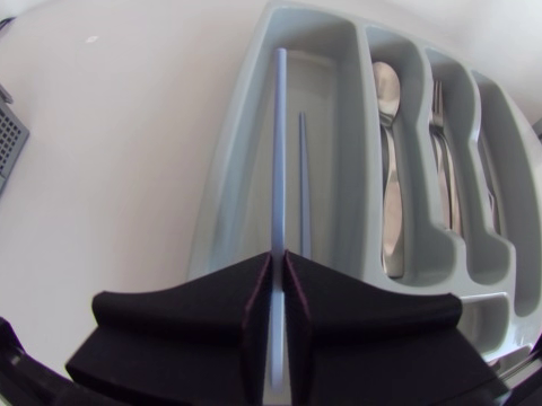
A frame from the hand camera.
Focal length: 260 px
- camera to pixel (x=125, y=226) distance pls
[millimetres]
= 162
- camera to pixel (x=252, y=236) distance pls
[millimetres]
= 167
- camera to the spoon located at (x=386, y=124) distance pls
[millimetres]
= 204
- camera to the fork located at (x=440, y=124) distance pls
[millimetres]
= 212
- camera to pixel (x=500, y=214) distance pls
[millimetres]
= 183
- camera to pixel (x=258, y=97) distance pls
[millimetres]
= 187
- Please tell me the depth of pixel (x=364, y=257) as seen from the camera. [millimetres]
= 120
